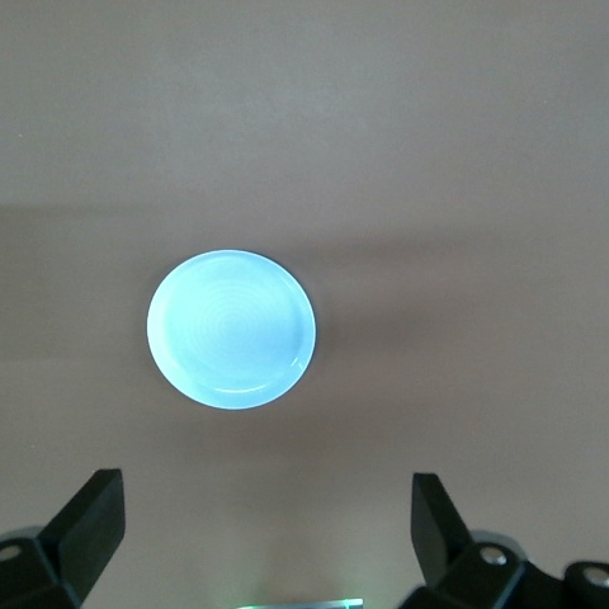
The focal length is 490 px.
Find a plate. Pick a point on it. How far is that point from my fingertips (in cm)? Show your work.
Where the fingertips would meet: pixel (272, 485), depth ≈ 16.4 cm
Plate: pixel (230, 317), depth ≈ 55.4 cm
Ahead = object depth - fingertip depth = 55.4 - 16.4 = 39.0 cm
Right of the fingertips ≈ -7.4 cm
Down from the fingertips ≈ -4.7 cm
Straight-line distance = √(ahead² + right² + down²) = √(39.0² + (-7.4)² + (-4.7)²) = 40.0 cm
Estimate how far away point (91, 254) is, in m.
0.534
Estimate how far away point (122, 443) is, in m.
0.597
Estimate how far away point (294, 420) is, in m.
0.592
